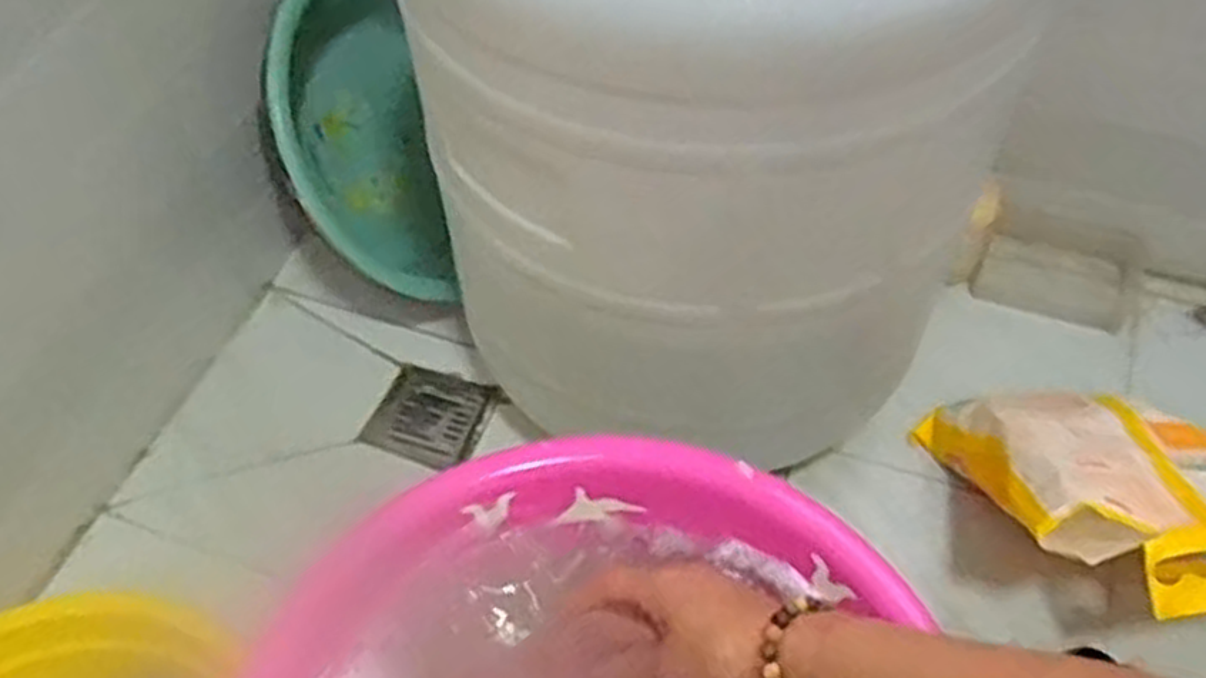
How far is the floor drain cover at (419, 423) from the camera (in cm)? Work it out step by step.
Edges: (383, 398), (480, 435)
Actual size: about 11.2 cm
Apparent size = sqrt((480 - 383)^2 + (435 - 398)^2) = 104 px
Focal length: about 1040 px
Distance = focal length * actual size / apparent size = 1040 * 11.2 / 104 = 112.0 cm
